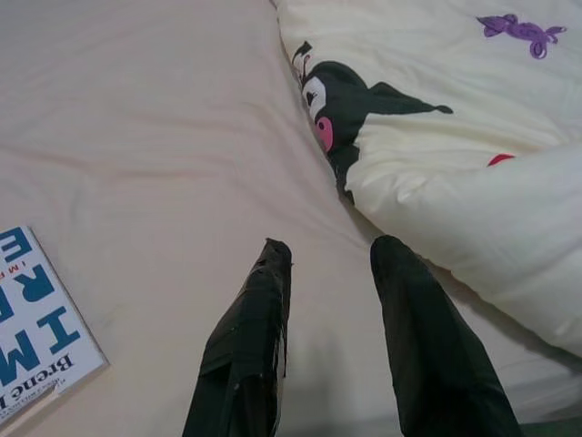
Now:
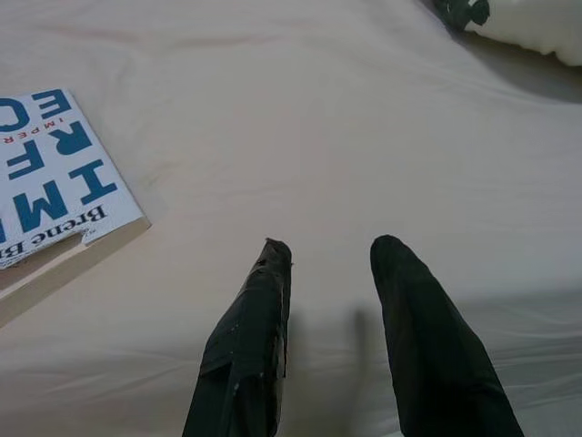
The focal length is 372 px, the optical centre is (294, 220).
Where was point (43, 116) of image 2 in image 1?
[6, 260]
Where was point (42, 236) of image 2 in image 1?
[20, 389]
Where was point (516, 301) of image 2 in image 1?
[358, 424]
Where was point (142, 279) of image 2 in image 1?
[104, 417]
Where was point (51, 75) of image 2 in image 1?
[6, 200]
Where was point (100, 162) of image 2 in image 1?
[63, 309]
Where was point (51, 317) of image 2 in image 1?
out of view
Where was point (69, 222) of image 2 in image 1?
[42, 373]
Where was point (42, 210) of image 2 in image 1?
[17, 362]
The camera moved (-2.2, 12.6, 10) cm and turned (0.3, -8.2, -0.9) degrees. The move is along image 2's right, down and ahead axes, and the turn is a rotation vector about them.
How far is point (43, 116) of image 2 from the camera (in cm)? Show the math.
Same point in image 1: (6, 260)
Lens distortion: small
Without the rotation = (6, 260) rotated by (-0.3, 8.2, 0.9) degrees = (82, 255)
Parallax in y = 255 − 116 = 139 px
Pixels from centre = 255 − 220 = 35 px
Depth = (focal length × move down − pixels from centre × move ahead) ÷ parallax = (372 × 12.6 − 35 × 10) ÷ 139 = (4687.2 − 350) ÷ 139 = 4337.2 ÷ 139 = 31.2 cm
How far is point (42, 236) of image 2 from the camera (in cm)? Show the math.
Same point in image 1: (20, 389)
Lens distortion: small
Without the rotation = (20, 389) rotated by (-0.3, 8.2, 0.9) degrees = (92, 373)
Parallax in y = 373 − 236 = 137 px
Pixels from centre = 373 − 220 = 153 px
Depth = (focal length × move down − pixels from centre × move ahead) ÷ parallax = (372 × 12.6 − 153 × 10) ÷ 137 = (4687.2 − 1530) ÷ 137 = 3157.2 ÷ 137 = 23.0 cm
